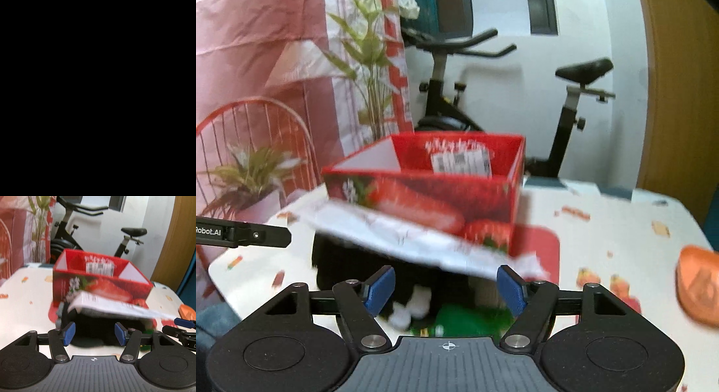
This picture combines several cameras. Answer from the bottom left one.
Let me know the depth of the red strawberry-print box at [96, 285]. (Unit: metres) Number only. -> 0.298
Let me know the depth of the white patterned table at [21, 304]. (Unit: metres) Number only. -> 0.296
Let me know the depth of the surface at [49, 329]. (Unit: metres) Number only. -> 0.259
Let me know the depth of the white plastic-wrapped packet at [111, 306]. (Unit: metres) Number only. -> 0.218
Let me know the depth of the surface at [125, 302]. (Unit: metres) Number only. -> 0.347
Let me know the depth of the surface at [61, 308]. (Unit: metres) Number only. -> 0.281
